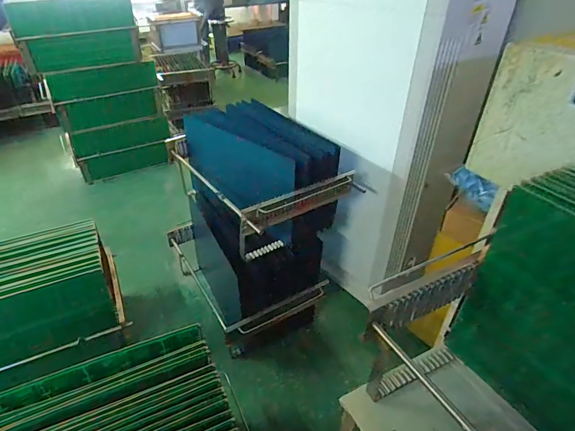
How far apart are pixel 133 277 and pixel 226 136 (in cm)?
98.1

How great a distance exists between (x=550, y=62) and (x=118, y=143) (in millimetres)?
2428

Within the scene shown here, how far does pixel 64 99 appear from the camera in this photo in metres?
2.245

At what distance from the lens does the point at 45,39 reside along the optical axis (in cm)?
202.1

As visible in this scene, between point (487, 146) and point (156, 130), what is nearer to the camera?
point (487, 146)

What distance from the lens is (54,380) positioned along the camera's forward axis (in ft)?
2.689

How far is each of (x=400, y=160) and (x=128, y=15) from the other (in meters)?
1.793

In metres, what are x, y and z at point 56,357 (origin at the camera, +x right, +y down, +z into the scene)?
(-0.755, 0.464, 1.164)

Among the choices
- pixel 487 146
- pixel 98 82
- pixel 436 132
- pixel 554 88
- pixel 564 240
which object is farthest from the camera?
pixel 98 82

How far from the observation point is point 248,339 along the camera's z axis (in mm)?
1399

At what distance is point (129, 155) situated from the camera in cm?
251.1

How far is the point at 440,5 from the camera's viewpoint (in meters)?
1.024

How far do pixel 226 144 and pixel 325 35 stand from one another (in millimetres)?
536

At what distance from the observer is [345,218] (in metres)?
1.576

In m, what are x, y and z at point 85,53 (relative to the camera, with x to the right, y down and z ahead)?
(-1.210, -0.970, 2.144)

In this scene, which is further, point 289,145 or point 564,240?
point 289,145

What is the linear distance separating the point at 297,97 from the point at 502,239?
1.092 m

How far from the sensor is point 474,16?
1.151 metres

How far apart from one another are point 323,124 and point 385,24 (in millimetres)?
442

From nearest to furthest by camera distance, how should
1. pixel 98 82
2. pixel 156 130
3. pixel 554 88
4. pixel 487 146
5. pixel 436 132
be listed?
pixel 554 88 < pixel 487 146 < pixel 436 132 < pixel 98 82 < pixel 156 130

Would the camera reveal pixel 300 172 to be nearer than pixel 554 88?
No

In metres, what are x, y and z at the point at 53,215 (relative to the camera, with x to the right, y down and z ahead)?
(-1.407, 0.000, 2.134)

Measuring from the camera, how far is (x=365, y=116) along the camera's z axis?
54.32 inches
